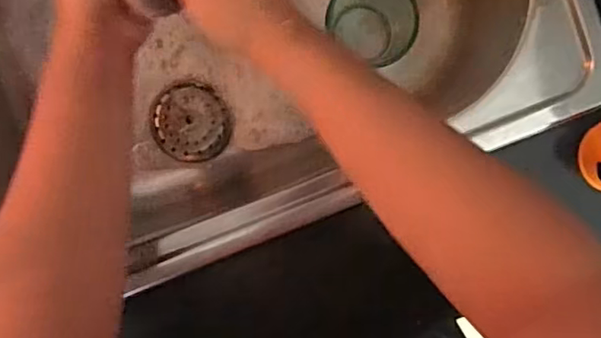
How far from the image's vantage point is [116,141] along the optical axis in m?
0.39

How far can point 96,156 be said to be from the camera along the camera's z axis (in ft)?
1.24

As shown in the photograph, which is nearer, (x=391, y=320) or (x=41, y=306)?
(x=41, y=306)

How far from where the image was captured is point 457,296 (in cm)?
35.6

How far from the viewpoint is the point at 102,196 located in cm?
37.4

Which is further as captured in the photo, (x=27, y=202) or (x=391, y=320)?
(x=391, y=320)

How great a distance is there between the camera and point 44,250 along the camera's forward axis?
0.35 meters

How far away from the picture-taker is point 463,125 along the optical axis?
1.397ft

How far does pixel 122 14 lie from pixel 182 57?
0.15m

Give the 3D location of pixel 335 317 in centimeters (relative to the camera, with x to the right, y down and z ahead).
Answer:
(3.6, 15.2, 61.0)

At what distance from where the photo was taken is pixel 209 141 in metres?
0.56

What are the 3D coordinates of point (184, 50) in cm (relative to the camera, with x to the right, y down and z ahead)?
(-10.8, -11.0, 55.3)

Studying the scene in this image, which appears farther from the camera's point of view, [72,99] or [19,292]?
[72,99]

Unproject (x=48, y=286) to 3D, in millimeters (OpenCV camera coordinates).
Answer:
(-146, 68, 342)

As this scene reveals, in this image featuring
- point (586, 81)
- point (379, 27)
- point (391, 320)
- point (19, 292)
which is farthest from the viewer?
point (391, 320)

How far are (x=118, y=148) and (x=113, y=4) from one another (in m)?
0.10

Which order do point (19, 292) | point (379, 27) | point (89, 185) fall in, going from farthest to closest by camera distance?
point (379, 27) → point (89, 185) → point (19, 292)

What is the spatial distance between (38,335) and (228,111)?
280 mm

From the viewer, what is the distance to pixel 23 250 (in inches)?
13.63

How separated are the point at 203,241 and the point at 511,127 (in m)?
0.23

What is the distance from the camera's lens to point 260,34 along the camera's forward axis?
0.35m

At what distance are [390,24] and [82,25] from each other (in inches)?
10.82

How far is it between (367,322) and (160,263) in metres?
0.27
